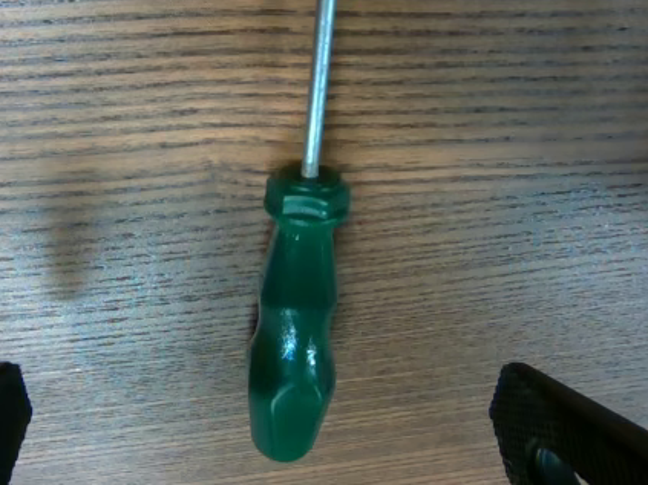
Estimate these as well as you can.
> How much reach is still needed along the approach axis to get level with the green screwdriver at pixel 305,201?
The green screwdriver at pixel 305,201 is 0.3 in ahead.
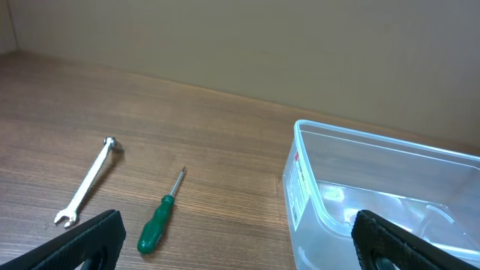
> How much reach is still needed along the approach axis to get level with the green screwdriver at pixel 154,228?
The green screwdriver at pixel 154,228 is 4.4 in ahead.
